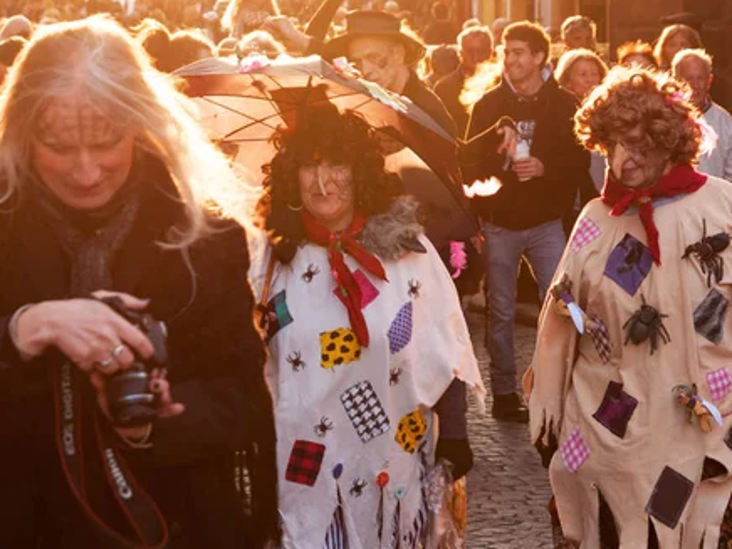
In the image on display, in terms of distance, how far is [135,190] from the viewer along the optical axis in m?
3.34

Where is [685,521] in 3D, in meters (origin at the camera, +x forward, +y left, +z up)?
(5.35, -0.91, -0.70)

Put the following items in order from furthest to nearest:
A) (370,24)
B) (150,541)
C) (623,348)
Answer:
(370,24) → (623,348) → (150,541)

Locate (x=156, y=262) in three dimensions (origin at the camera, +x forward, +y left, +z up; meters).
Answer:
(3.29, 0.37, 0.02)

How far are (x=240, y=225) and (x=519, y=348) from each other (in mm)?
8930

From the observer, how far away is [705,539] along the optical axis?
17.4 feet

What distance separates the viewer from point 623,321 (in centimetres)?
544

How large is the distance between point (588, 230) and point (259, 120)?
47.3 inches

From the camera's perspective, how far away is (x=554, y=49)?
16.3 metres

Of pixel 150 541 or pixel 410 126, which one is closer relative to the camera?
pixel 150 541

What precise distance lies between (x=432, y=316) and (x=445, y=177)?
440 mm

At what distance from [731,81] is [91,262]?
12.1 meters

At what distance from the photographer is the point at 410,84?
28.6ft

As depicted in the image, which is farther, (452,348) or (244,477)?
(452,348)

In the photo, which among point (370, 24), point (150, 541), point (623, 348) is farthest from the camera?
point (370, 24)

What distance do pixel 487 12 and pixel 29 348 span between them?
124 feet

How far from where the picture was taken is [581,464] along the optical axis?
18.2ft

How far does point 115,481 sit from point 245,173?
297 cm

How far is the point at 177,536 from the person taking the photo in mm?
3242

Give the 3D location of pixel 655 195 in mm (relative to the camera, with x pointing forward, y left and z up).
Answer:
(5468, -843, 230)

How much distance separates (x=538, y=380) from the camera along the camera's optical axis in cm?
567

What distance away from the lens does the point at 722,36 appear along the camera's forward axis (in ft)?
48.2
